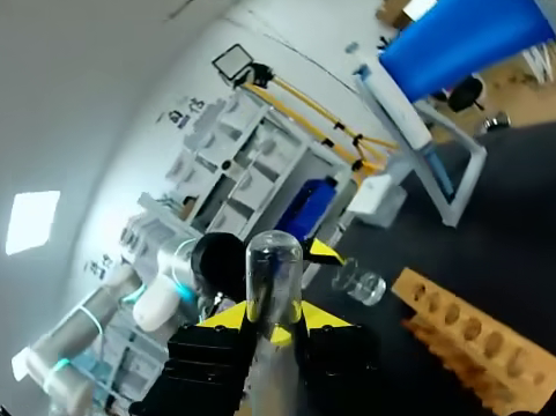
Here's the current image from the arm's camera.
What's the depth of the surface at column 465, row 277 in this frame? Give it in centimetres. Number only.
24.8
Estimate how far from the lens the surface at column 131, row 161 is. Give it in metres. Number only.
2.222
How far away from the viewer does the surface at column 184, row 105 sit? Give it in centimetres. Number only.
221.9
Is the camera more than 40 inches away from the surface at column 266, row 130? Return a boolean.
true
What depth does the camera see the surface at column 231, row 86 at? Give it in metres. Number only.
1.587
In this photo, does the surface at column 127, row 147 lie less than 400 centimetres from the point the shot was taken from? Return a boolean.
true
